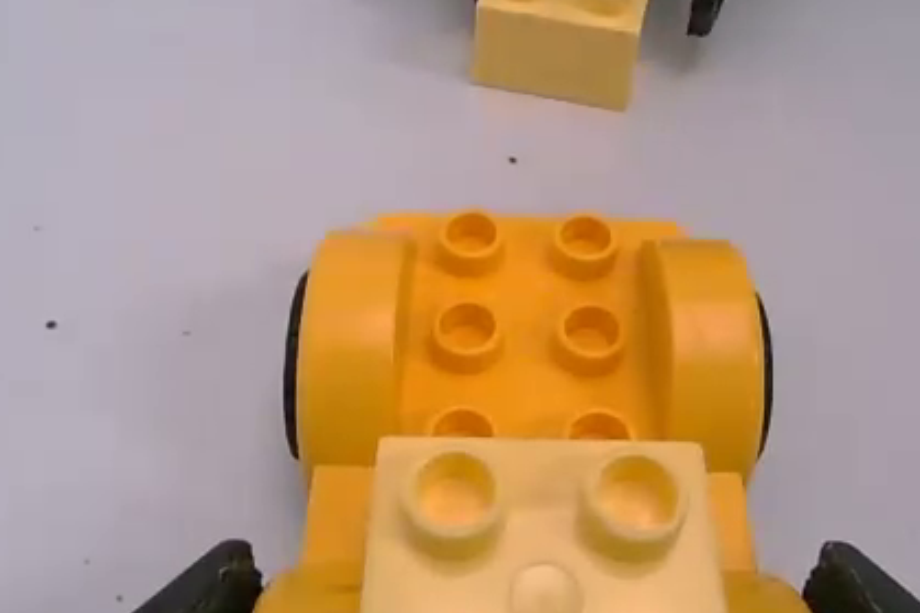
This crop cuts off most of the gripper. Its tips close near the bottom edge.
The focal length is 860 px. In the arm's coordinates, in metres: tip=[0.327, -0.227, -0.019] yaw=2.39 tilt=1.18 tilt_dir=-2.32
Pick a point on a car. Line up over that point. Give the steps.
Car: pixel (528, 308)
Where the gripper would land: (523, 594)
Gap right in the image ~ 0.001 m
Gap up in the image ~ 0.038 m
Image right, in the arm's axes = (cos(yaw), sin(yaw)) = (cos(2.39), sin(2.39)) = (-0.731, 0.683)
Image up, in the arm's axes = (-sin(yaw), cos(yaw)) = (-0.683, -0.731)
Move = gap right * image right + gap up * image up = 0.001 * (-0.731, 0.683) + 0.038 * (-0.683, -0.731) = (-0.027, -0.027) m
Goal = tip + move = (0.327, -0.227) + (-0.027, -0.027) = (0.300, -0.254) m
Length of the move = sqrt((-0.027)**2 + (-0.027)**2) = 0.038 m
Lined up before moving (within 0.02 m)? 0.038 >= 0.02, so no
